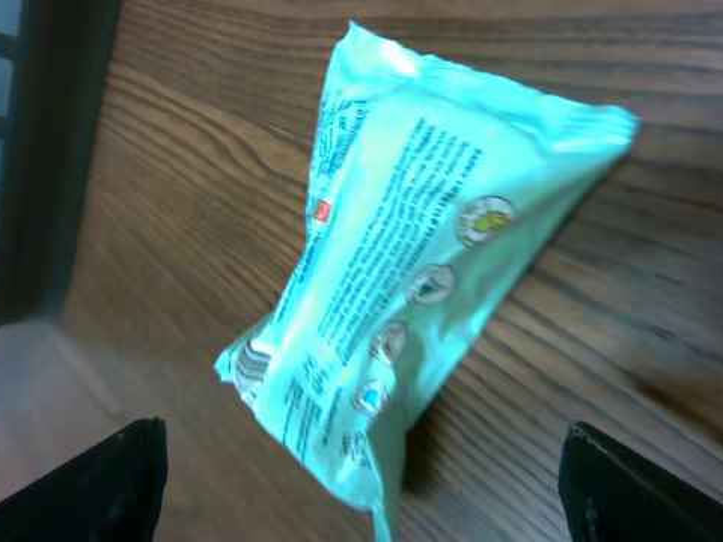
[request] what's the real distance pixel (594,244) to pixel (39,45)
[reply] 26.0 centimetres.
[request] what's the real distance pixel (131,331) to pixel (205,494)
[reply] 9.1 centimetres.
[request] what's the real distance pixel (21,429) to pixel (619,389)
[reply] 38.7 centimetres.
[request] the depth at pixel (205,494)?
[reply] 21.2 centimetres.
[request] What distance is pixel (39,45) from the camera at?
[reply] 23.1 centimetres.
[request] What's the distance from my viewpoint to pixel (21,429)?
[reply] 34.3 centimetres.
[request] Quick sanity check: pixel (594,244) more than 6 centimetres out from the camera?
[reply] Yes.
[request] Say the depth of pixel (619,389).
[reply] 11.5 centimetres.
